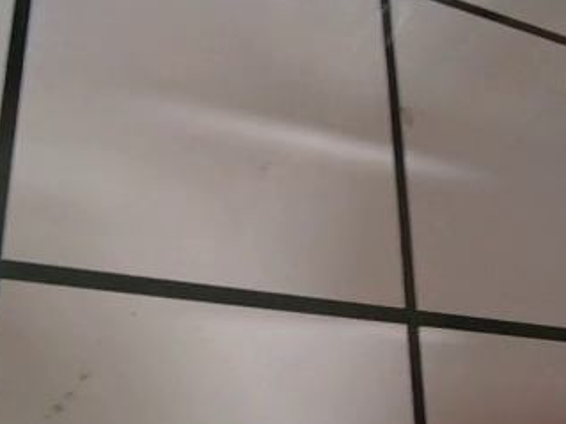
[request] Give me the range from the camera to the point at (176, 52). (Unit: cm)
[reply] 16.6 centimeters.
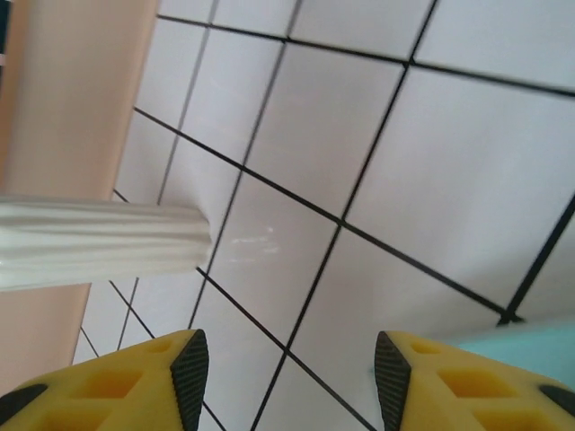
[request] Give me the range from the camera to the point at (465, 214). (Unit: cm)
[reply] 17.8 centimeters.
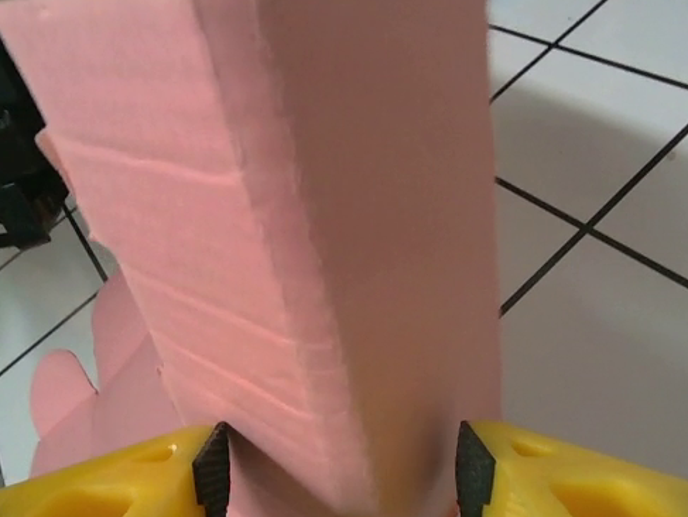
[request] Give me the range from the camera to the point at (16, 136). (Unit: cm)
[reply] 15.6 centimeters.
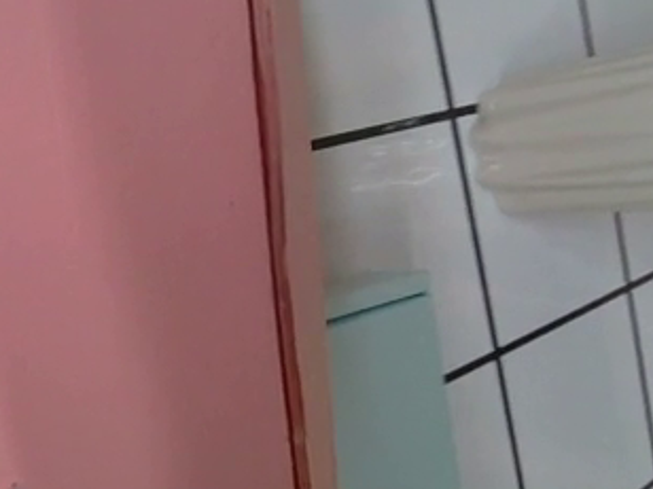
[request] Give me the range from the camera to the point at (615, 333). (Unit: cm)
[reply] 40.0 centimeters.
